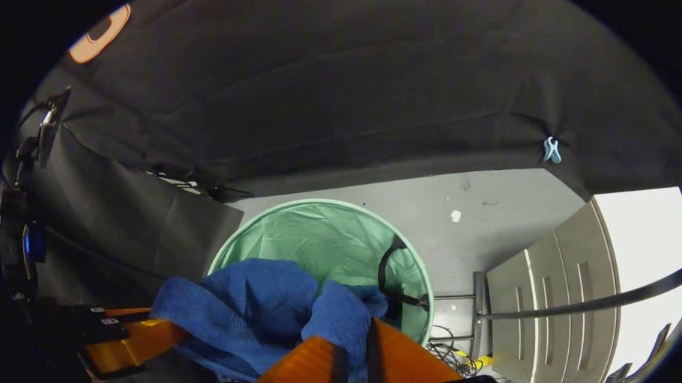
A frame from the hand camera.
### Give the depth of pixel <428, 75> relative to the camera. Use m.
0.572 m.

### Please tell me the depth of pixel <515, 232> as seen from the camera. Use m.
0.737 m.

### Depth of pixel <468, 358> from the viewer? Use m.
0.484 m.

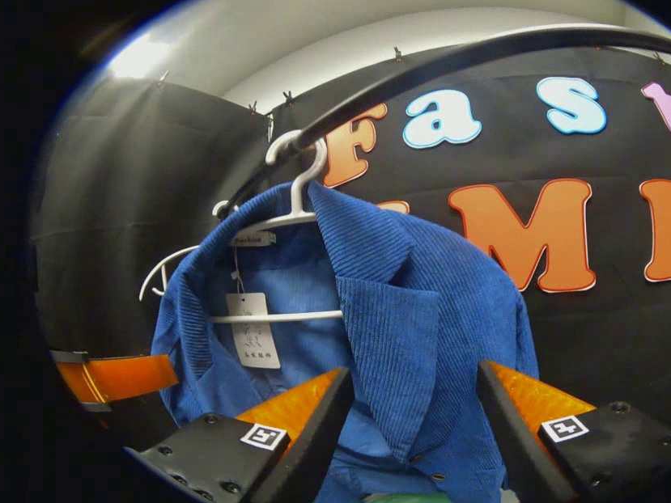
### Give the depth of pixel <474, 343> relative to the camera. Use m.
0.191 m.

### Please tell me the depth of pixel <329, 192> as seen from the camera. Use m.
0.223 m.

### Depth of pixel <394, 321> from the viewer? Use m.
0.187 m.

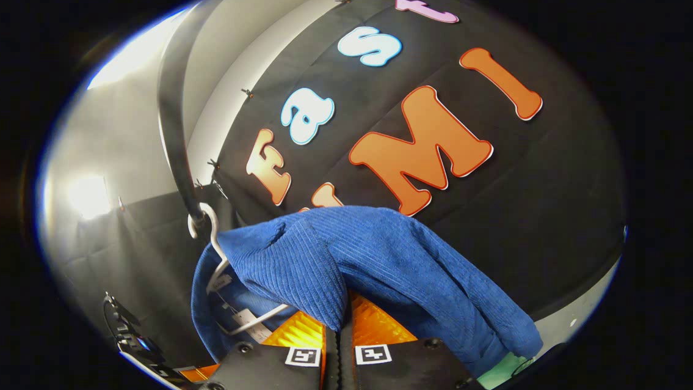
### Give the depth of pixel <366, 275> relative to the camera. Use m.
0.133 m.

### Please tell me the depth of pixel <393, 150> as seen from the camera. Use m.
0.578 m.

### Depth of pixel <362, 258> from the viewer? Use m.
0.135 m.

